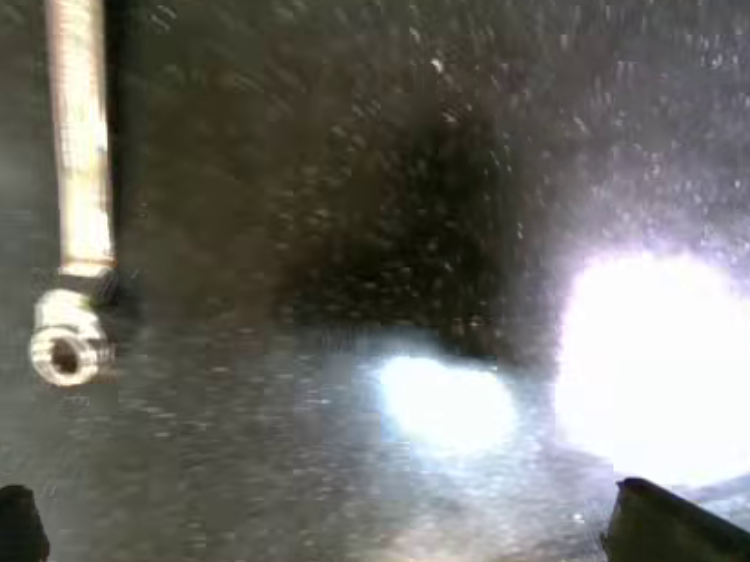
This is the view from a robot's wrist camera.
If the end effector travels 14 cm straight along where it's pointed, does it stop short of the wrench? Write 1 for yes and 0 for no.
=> 0
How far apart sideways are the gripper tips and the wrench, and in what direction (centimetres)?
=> left by 7.4
